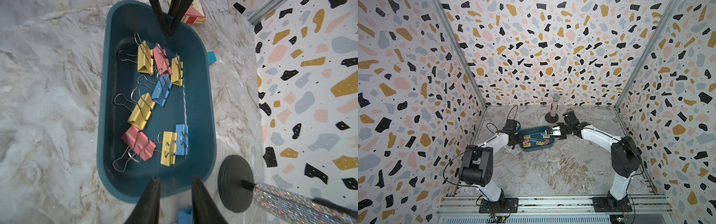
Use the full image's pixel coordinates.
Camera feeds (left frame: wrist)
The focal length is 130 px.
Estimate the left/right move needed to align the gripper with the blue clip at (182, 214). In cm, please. 1.0 to the right
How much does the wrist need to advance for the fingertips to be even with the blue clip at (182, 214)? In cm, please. 5.3
